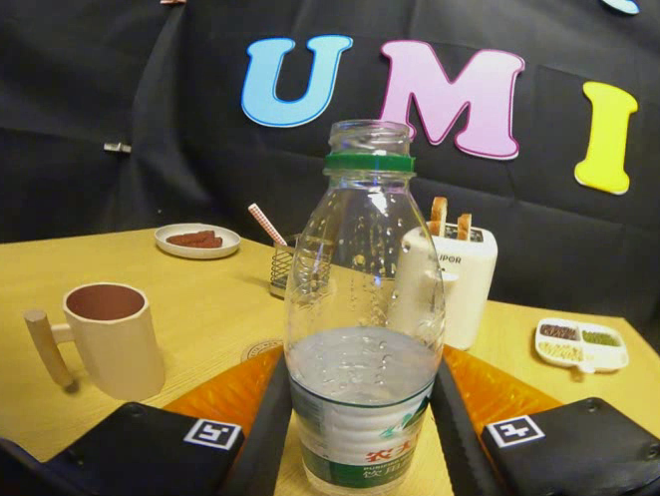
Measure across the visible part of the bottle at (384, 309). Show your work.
Real size: about 5.4 cm
Opposite edges: (287, 309), (443, 309)
Size in pixels = 443 - 287 = 156 px
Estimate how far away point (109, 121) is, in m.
0.871
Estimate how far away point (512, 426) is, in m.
0.065
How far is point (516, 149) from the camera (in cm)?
64.6
